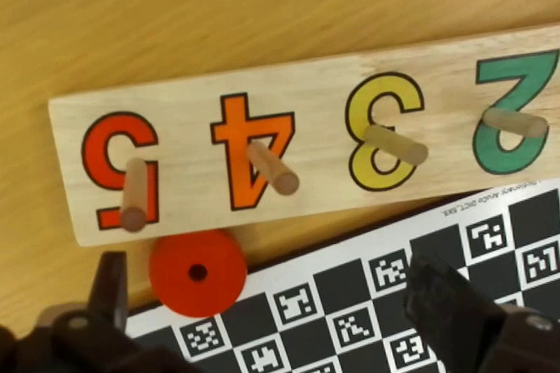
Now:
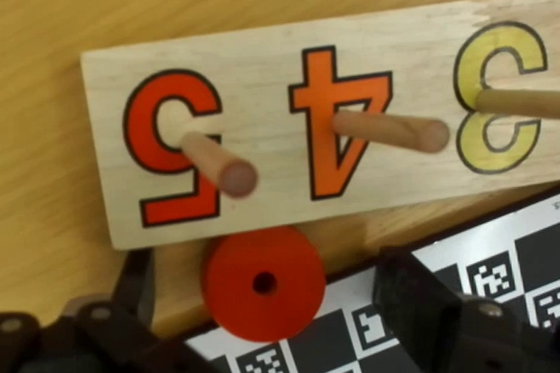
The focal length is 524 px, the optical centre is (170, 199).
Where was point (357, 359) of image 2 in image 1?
[278, 331]
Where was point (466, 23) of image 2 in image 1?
[354, 73]
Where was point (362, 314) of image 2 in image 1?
[281, 296]
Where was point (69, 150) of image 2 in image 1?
[45, 167]
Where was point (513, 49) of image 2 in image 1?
[395, 94]
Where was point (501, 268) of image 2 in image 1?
[399, 262]
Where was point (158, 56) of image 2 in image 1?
[107, 102]
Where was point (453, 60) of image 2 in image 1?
[344, 103]
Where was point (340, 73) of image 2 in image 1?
[252, 113]
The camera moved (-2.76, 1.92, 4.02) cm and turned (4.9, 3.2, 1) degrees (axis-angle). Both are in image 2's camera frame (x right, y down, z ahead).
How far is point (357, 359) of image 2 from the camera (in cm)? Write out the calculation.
Match in image 1: (278, 331)
Lens distortion: small
Without the rotation = (278, 331) rotated by (-4.9, -3.2, -1) degrees = (253, 377)
Shift in x = 253 - 357 = -104 px
Pixels from centre = 253 - 170 = 83 px
Depth = (focal length · move right - pixels from centre · move ahead) / shift = (524 · (-2.76) - 83 · 4.02) / (-104) = (-1446.24 - 333.66) / (-104) = -1779.9 / (-104) = 17.1 cm
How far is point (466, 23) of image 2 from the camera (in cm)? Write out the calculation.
Match in image 1: (354, 73)
Lens distortion: small
Without the rotation = (354, 73) rotated by (-4.9, -3.2, -1) degrees = (317, 119)
Shift in x = 317 - 466 = -149 px
Pixels from centre = 317 - 170 = 147 px
Depth = (focal length · move right - pixels from centre · move ahead) / shift = (524 · (-2.76) - 147 · 4.02) / (-149) = (-1446.24 - 590.94) / (-149) = -2037.18 / (-149) = 13.7 cm
